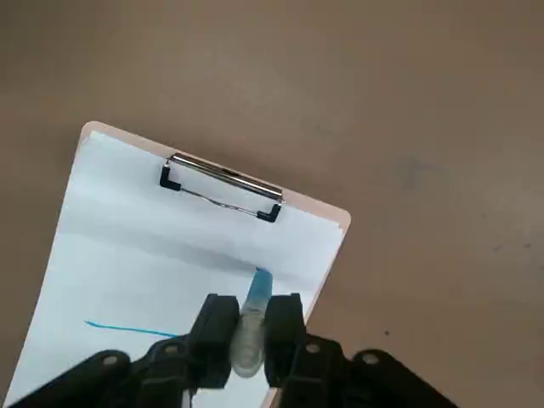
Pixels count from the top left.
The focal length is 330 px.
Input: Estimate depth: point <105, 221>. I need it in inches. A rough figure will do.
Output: 10 inches
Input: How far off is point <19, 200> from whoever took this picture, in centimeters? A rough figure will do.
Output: 25 centimeters
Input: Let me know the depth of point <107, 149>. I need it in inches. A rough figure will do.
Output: 9 inches
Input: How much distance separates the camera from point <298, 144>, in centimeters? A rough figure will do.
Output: 27 centimeters
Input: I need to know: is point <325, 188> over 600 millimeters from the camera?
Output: No
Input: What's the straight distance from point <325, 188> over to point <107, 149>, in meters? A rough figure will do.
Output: 0.17 meters
